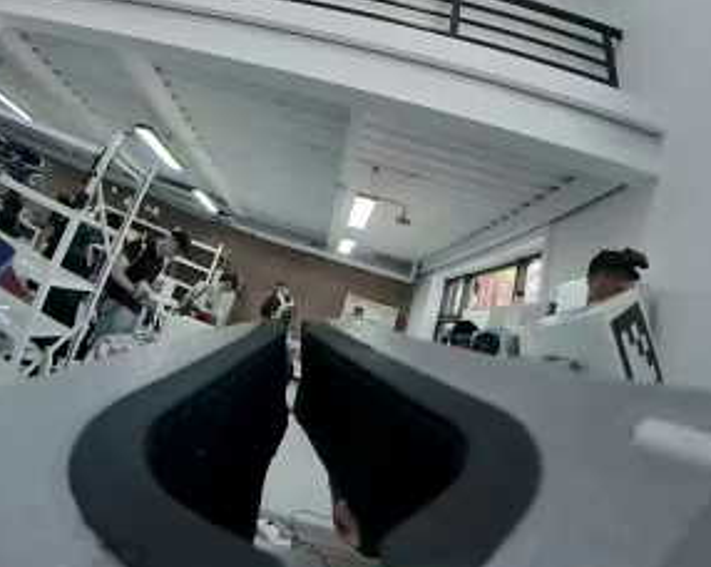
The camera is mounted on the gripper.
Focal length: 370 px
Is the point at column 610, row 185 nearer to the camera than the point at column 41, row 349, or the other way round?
Going with the point at column 41, row 349.

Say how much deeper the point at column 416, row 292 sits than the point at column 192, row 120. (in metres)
It's 2.53 meters deeper.

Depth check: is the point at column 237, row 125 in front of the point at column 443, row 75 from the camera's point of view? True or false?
false

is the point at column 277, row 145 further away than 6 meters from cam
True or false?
false

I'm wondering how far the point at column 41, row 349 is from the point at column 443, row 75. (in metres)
That's roughly 3.06 meters.

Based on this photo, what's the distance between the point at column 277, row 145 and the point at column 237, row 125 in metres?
Roughly 0.48 meters.

